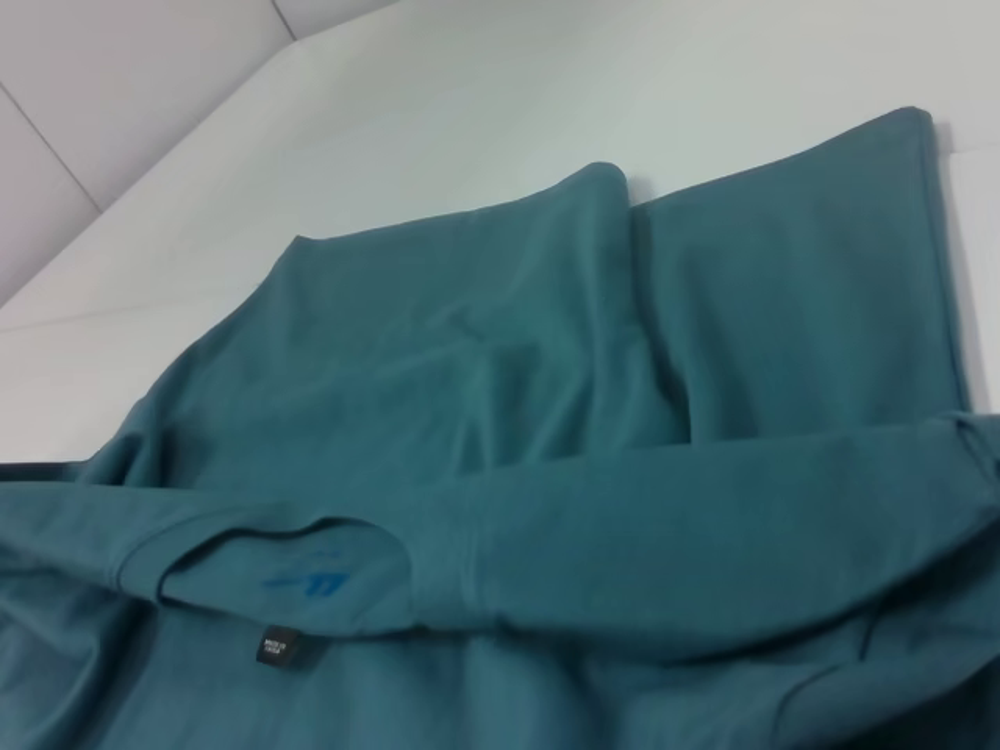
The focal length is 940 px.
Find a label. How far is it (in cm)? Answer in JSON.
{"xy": [278, 647], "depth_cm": 36.4}
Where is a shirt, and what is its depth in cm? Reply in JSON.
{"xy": [547, 391], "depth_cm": 42.0}
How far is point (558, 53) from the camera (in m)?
0.775
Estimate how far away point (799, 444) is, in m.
0.314
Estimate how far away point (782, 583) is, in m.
0.281
